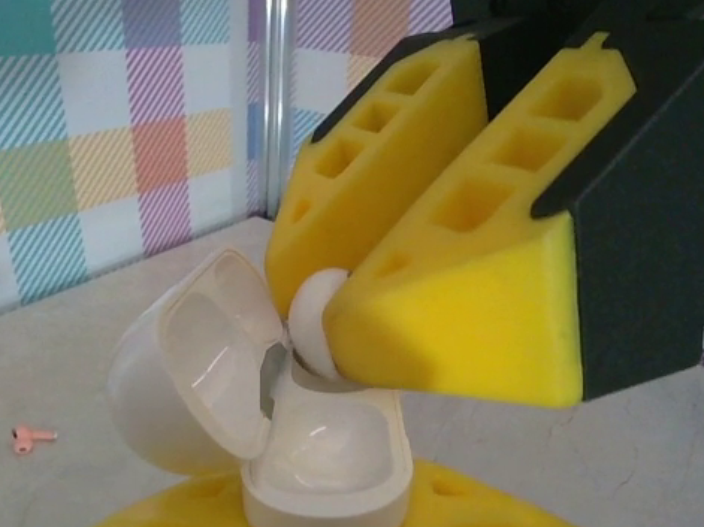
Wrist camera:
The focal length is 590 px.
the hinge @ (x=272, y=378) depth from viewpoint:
9 cm
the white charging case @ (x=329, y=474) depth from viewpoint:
7 cm
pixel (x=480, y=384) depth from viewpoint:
9 cm
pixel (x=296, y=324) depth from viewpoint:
10 cm
